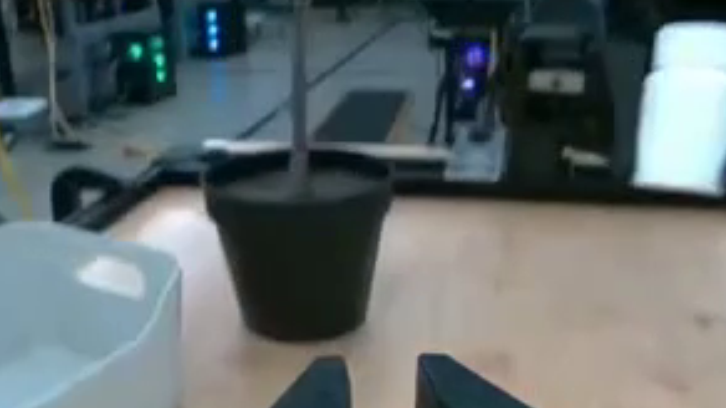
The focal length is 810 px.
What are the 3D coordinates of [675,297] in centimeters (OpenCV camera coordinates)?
(20.5, 6.2, 54.7)

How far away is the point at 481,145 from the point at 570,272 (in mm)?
267

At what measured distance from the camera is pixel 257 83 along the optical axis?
5489 millimetres

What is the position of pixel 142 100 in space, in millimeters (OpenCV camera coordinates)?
(-1423, -661, 5121)

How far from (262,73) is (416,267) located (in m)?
5.29

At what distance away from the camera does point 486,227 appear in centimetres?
67.3

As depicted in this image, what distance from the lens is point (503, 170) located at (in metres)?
0.75

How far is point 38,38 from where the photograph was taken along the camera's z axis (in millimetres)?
4640

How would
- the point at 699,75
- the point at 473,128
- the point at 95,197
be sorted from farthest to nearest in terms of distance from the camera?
1. the point at 473,128
2. the point at 95,197
3. the point at 699,75

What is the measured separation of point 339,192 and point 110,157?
3.69 metres

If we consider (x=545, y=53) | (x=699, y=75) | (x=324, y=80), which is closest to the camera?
(x=699, y=75)

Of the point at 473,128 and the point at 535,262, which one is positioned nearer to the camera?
the point at 535,262

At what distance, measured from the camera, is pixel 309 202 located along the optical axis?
1.449 ft

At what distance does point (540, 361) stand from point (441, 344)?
2.30 inches

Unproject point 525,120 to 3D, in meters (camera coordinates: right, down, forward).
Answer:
(0.091, -0.047, 0.470)

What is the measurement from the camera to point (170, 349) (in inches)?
15.67

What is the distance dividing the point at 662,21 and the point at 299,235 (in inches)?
8.55

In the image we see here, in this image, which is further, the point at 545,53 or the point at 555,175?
the point at 555,175

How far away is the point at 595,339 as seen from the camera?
1.613ft

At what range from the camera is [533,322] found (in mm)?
513

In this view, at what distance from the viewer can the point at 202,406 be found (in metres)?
0.42

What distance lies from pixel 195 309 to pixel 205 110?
4.43m

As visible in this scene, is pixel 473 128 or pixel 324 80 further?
pixel 324 80
